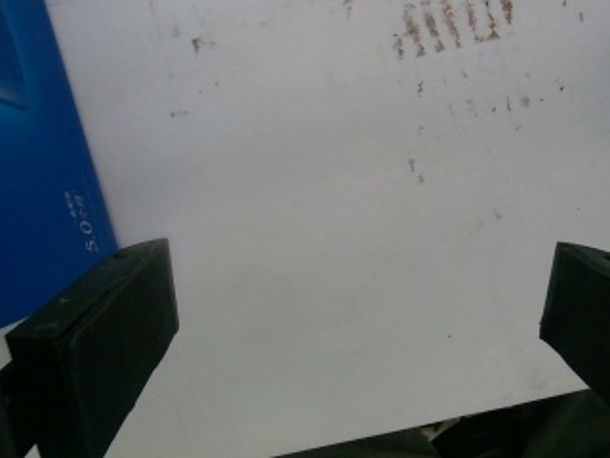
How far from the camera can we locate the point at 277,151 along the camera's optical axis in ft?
0.809

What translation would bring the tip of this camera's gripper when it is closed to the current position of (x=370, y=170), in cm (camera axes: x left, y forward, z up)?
(-2.6, 13.3, 4.2)

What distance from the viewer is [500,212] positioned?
247mm

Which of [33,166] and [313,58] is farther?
[313,58]

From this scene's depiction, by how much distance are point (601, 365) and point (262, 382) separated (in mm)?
215

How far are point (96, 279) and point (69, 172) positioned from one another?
6.67 inches

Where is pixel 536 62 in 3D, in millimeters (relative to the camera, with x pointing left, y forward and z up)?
(-136, 238, 98)

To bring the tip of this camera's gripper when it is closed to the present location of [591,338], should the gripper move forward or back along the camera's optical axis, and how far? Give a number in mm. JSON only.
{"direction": "back", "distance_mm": 36}

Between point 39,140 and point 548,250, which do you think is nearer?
point 39,140

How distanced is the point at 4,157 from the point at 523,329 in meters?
0.289

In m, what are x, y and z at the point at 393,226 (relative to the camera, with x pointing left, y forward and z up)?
(-0.054, 0.249, 0.002)

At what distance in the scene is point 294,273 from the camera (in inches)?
9.98

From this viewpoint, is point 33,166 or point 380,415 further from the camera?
point 380,415

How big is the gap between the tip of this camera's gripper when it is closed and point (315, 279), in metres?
0.142

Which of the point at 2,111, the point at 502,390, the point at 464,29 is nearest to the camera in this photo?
the point at 2,111

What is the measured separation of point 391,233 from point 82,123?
195mm

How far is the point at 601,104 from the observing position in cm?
23.9

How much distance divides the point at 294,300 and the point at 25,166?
154 millimetres

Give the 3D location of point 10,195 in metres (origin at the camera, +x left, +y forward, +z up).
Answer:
(0.122, 0.175, 0.014)

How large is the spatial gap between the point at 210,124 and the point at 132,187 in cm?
6.1

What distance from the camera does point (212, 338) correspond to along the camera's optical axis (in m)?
0.259

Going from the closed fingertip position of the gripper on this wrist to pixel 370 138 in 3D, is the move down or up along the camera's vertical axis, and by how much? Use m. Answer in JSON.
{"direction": "up", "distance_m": 0.061}

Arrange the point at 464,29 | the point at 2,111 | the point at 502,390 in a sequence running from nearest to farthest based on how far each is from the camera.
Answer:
the point at 2,111 → the point at 464,29 → the point at 502,390

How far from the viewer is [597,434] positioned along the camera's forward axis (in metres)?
0.372

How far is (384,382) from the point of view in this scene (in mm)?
259

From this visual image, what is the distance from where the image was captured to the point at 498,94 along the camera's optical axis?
24.0cm

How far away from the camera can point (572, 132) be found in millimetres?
241
